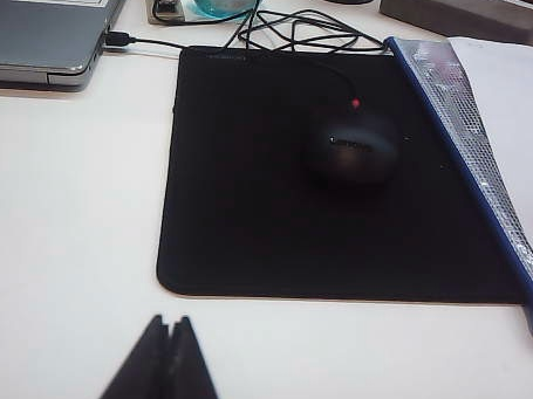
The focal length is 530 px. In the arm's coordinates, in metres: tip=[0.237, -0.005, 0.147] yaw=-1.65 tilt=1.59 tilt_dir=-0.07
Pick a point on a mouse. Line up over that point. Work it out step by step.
Mouse: at (352, 144)
Where the gripper would land: below the image
Error right in the image ~ 0.091 m
Error up in the image ~ 0.225 m
Image right, in the arm's axes = (cos(yaw), sin(yaw)) = (cos(-1.65), sin(-1.65)) = (-0.079, -0.997)
Image up, in the arm's axes = (-sin(yaw), cos(yaw)) = (0.997, -0.079)
Move = error right * image right + error up * image up = 0.091 * (-0.079, -0.997) + 0.225 * (0.997, -0.079) = (0.217, -0.109) m
New position = tip + move = (0.237, -0.005) + (0.217, -0.109) = (0.454, -0.114) m
Length of the move = sqrt(0.217**2 + (-0.109)**2) = 0.243 m
Lined up to begin with (within 0.02 m)? 0.243 >= 0.02, so no
